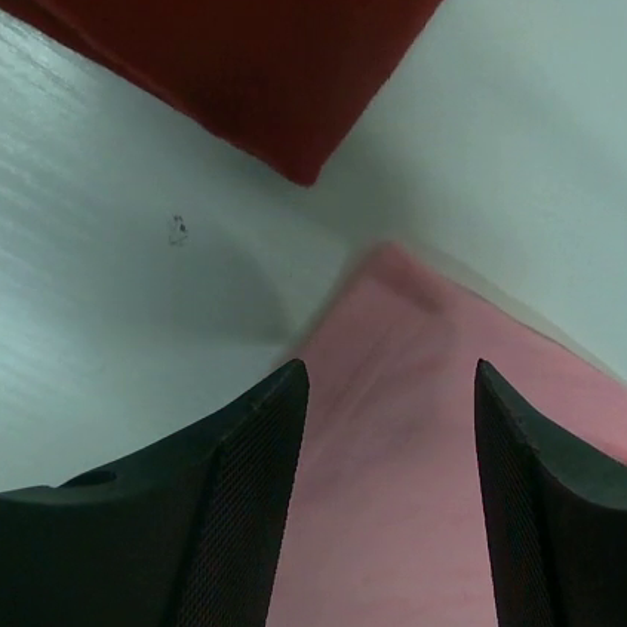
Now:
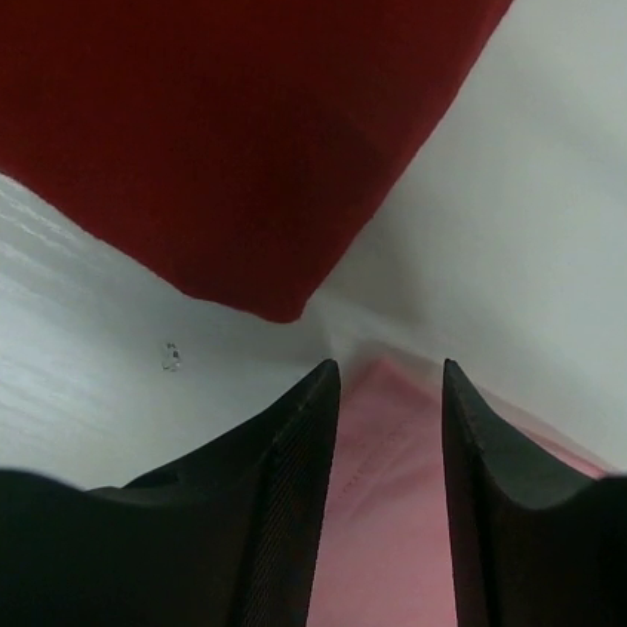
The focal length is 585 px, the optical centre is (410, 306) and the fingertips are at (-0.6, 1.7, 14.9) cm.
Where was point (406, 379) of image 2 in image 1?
[414, 263]
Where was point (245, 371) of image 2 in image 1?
[256, 242]
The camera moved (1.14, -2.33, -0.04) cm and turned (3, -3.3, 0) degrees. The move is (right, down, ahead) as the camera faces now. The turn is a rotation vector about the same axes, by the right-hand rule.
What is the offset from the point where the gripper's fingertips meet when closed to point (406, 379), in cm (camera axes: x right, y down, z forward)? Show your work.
In image 1: (414, 263)
Lens distortion: small
With the camera's turn undone = (414, 263) rotated by (-3, 3.3, 0) degrees = (448, 294)
Disparity in y = 294 - 379 = -85 px
Pixels from centre = 294 - 306 = -12 px
Depth = (focal length * move down - pixels from centre * move ahead) / disparity = (585 * (-2.33) - (-12) * (-0.04)) / (-85) = (-1363.05 - 0.48) / (-85) = -1363.53 / (-85) = 16.0 cm
Right of the camera = (x - centre x) * depth / focal length = (406 - 410) * 16.0 / 585 = -0.1 cm
Down from the camera = (y - centre y) * depth / focal length = (379 - 306) * 16.0 / 585 = 2.0 cm
Offset = (right, down, depth) - fingertips = (-0.1, 2.0, 16.0) - (-0.6, 1.7, 14.9) = (0.5, 0.3, 1.1) cm
Would the fingertips close on that exact spot? maybe
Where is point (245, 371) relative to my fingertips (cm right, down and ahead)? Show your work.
In image 1: (256, 242)
Lens distortion: small
With the camera's turn undone = (256, 242) rotated by (-3, 3.3, 0) degrees = (292, 273)
Disparity in y = 273 - 371 = -98 px
Pixels from centre = 273 - 306 = -33 px
Depth = (focal length * move down - pixels from centre * move ahead) / disparity = (585 * (-2.33) - (-33) * (-0.04)) / (-98) = (-1363.05 - 1.32) / (-98) = -1364.37 / (-98) = 13.9 cm
Right of the camera = (x - centre x) * depth / focal length = (245 - 410) * 13.9 / 585 = -3.9 cm
Down from the camera = (y - centre y) * depth / focal length = (371 - 306) * 13.9 / 585 = 1.5 cm
Offset = (right, down, depth) - fingertips = (-3.9, 1.5, 13.9) - (-0.6, 1.7, 14.9) = (-3.3, -0.2, -1.0) cm
Would the fingertips close on that exact spot? maybe
